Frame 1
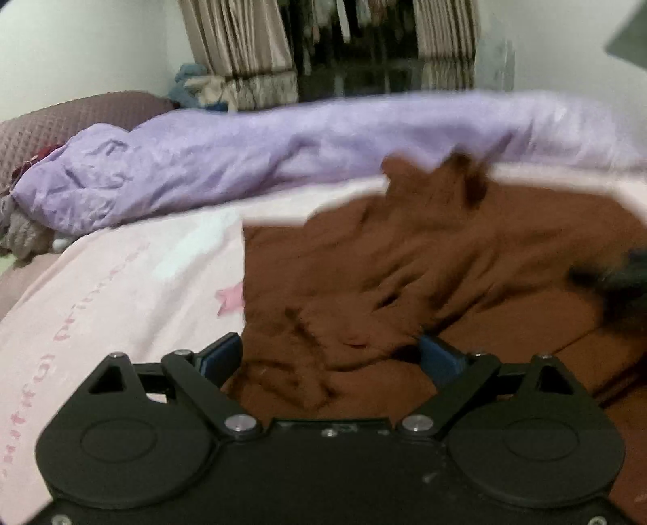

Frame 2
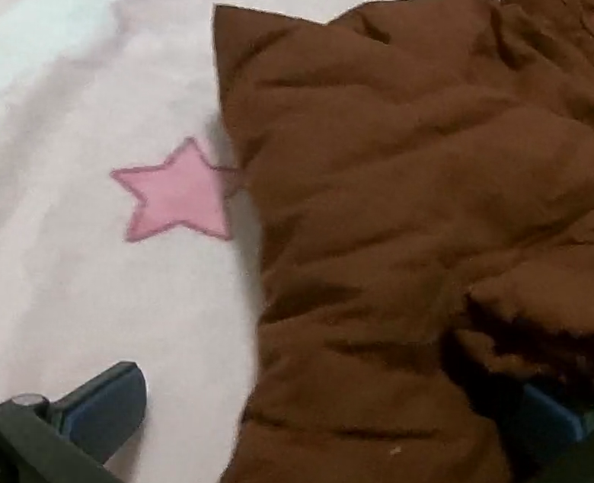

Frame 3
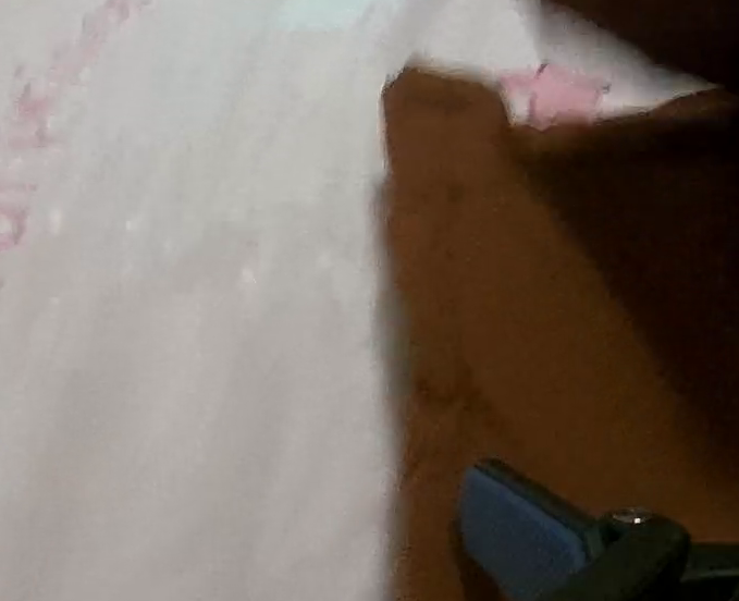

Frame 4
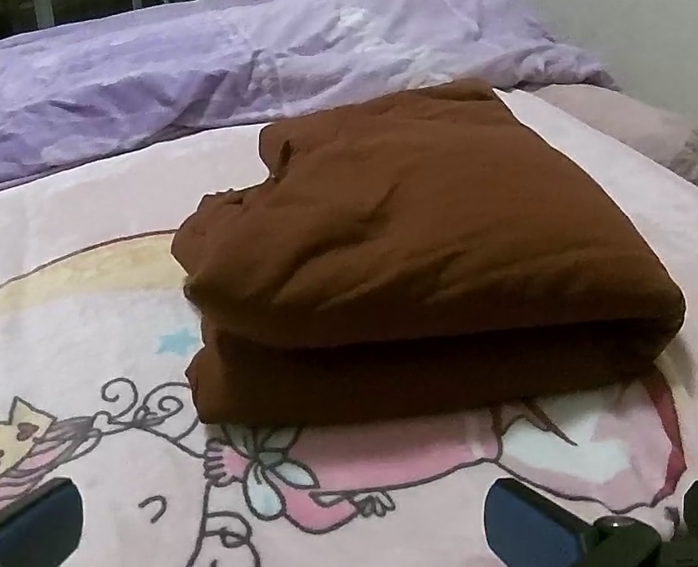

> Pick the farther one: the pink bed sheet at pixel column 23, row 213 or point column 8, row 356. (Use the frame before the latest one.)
The pink bed sheet at pixel column 23, row 213.
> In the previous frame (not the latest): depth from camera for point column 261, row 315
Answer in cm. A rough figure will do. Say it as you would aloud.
Twenty-six centimetres.
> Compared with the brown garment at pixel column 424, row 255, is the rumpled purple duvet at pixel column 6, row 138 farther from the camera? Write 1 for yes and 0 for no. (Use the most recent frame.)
1
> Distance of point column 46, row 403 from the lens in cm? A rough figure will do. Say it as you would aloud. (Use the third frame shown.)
Twenty-three centimetres.
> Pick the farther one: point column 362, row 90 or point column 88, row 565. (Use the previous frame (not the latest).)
Point column 362, row 90.
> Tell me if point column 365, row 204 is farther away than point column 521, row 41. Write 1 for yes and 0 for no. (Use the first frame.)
0
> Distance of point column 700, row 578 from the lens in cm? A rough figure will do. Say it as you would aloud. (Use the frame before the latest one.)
Nine centimetres.
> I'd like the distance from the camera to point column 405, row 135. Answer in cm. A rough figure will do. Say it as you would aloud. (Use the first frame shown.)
Forty-six centimetres.
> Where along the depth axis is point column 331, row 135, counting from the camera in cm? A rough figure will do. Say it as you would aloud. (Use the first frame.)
Forty-nine centimetres.
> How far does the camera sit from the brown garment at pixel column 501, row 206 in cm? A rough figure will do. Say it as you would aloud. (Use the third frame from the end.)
Sixteen centimetres.
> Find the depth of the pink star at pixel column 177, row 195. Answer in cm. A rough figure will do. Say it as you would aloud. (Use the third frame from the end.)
Nineteen centimetres.
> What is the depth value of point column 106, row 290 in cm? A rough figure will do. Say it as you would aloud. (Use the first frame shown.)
Thirty centimetres.
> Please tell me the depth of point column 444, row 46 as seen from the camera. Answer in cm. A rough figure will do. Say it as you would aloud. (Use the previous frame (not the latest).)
Thirty-eight centimetres.
